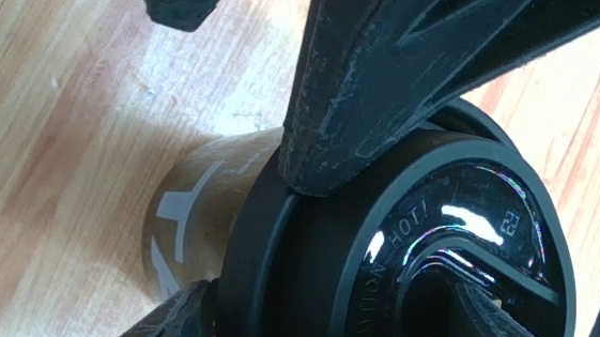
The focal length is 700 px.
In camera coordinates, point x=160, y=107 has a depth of 0.217 meters.
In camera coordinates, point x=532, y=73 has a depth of 0.304 meters.
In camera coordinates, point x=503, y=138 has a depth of 0.154 meters.
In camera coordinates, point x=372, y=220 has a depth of 0.119 meters.
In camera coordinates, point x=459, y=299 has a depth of 0.131 meters.
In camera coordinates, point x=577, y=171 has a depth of 0.324 meters.
